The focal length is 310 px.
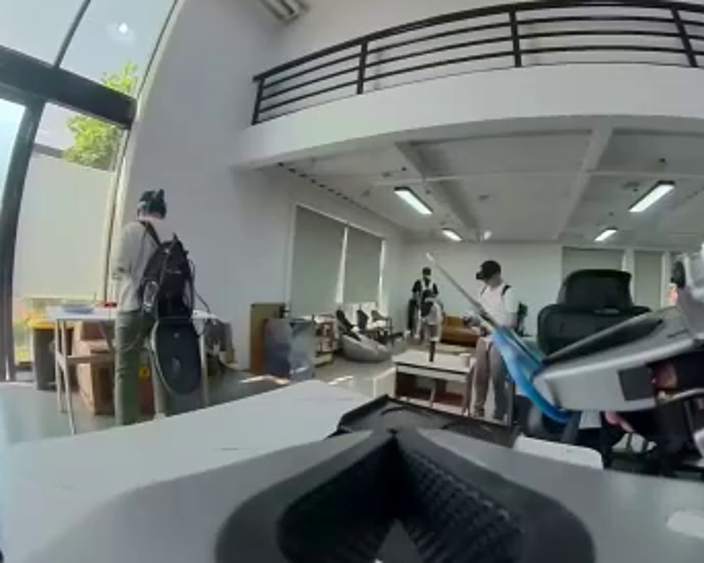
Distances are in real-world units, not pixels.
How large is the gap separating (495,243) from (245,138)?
4.96m

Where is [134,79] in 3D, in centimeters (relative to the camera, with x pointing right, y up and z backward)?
(-238.4, 211.9, -268.2)

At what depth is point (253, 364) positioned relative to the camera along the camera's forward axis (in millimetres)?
4105

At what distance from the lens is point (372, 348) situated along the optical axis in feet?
18.50

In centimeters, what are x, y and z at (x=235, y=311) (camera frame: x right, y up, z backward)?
(-147.4, -37.1, -384.6)

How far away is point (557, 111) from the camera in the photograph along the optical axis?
177.8 cm

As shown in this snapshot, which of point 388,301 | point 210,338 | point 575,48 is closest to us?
point 575,48

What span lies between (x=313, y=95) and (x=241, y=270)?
7.452 ft

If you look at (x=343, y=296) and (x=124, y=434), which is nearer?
(x=124, y=434)

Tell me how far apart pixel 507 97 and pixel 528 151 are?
1107 mm

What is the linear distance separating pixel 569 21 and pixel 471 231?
13.961 ft

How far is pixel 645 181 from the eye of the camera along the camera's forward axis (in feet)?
8.91

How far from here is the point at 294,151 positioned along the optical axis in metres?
3.13

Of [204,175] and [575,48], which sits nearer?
[575,48]

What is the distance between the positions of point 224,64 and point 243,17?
83.0 cm

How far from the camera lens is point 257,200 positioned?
4.04m

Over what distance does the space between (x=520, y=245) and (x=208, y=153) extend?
559.2 centimetres

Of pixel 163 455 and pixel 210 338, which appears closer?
pixel 163 455

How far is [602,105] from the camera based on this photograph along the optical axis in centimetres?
159.8

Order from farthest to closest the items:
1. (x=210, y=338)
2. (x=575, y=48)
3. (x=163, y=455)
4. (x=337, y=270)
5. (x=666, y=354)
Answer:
(x=337, y=270)
(x=210, y=338)
(x=575, y=48)
(x=163, y=455)
(x=666, y=354)

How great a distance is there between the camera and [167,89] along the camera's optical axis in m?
2.81

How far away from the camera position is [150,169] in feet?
9.31

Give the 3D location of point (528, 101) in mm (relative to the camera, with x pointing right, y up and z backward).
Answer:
(1279, 1360, -1888)
